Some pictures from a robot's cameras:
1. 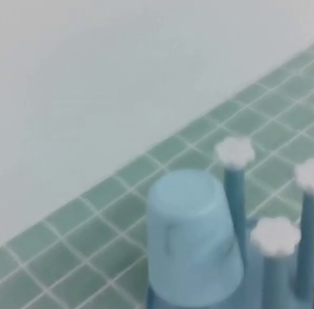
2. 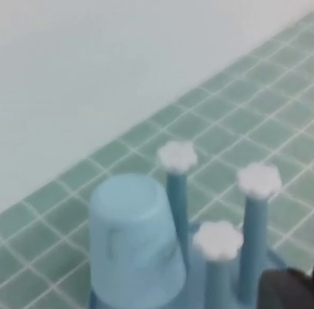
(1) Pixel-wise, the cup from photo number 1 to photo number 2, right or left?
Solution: left
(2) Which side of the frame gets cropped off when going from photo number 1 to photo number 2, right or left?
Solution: left
